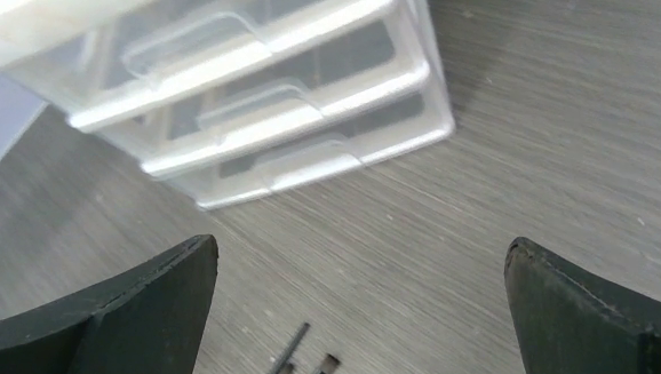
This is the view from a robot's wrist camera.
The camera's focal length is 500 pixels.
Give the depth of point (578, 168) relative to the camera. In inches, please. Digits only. 12.4
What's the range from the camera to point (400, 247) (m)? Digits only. 0.348
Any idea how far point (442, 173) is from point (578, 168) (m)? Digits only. 0.093
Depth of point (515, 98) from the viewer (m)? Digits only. 0.359
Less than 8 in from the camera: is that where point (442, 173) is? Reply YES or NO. NO
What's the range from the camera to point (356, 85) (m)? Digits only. 0.326
